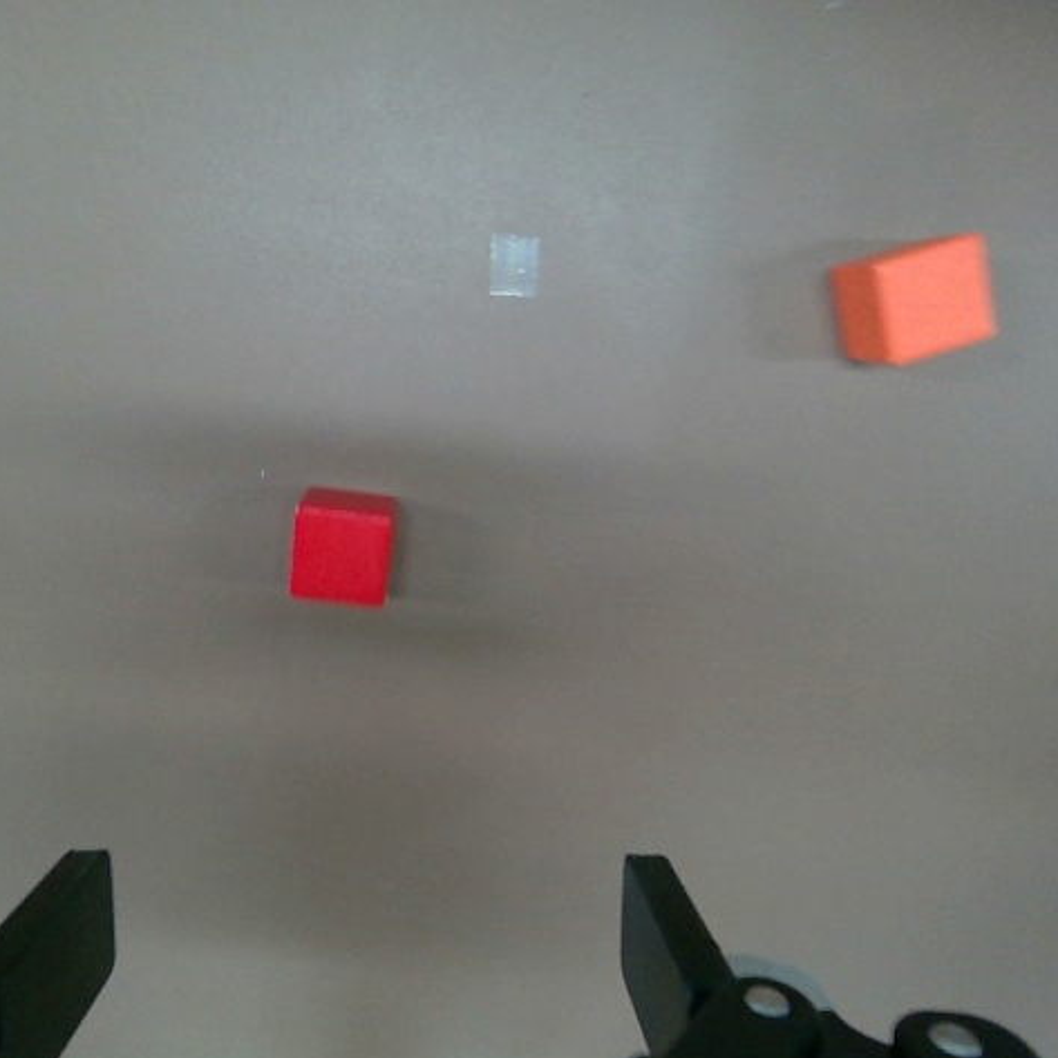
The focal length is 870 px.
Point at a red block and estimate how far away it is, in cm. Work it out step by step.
Location: (341, 564)
Edge pixels: (337, 600), (348, 493)
Size in the image = sqrt((348 - 337)^2 + (600 - 493)^2) = 108 px
Real size: about 5.5 cm
Distance = focal length * real size / size in the image = 870 * 5.5 / 108 = 44.3 cm
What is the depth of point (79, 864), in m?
0.142
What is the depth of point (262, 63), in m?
0.418
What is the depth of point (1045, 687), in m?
0.509
